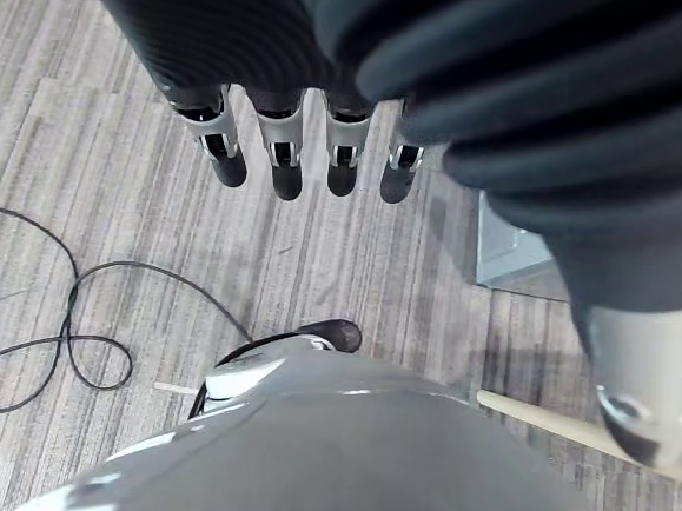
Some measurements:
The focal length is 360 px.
what depth is the spot at x=177, y=81 at Answer: 0.088 m
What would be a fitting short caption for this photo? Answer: Robot hand above a streaky grey floor
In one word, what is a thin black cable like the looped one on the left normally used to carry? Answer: Electricity
I'm trying to tell which is farther from the camera, the spot at x=300, y=61 or the floor @ x=81, y=139. Answer: The floor @ x=81, y=139
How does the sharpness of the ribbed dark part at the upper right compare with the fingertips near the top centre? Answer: The ribbed dark part looks blurrier than the fingertips.
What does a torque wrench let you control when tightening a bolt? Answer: It lets you control how much turning force is applied to the bolt.
What's the distance from my viewpoint to the spot at x=86, y=449? Answer: 0.522 m
If you stretched a string from the spot at x=21, y=418 straight to the floor @ x=81, y=139, how long would it be? Answer: 0.449 m
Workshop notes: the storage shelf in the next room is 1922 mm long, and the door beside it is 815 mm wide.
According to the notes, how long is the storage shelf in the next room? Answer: 1922 mm
